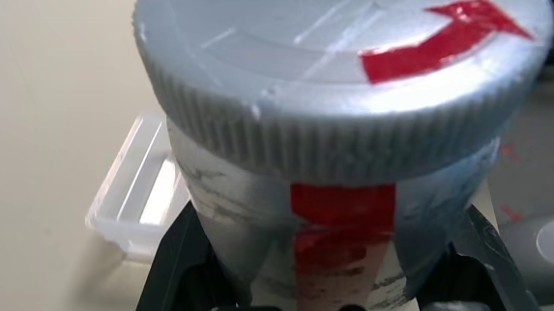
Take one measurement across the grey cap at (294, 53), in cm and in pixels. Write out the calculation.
True span ≈ 5.5 cm
Endpoints: (140, 53), (546, 53)
Apparent span = 546 − 140 = 406 px
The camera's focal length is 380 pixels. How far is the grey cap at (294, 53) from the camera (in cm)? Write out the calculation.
Distance = focal length × true span / apparent span = 380 × 5.5 / 406 = 5.1 cm
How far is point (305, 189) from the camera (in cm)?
5.4
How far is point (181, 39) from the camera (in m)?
0.051
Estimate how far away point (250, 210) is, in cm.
6.0
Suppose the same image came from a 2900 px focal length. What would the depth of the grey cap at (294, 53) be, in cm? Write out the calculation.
Distance = focal length × true span / apparent span = 2900 × 5.5 / 406 = 39.3 cm
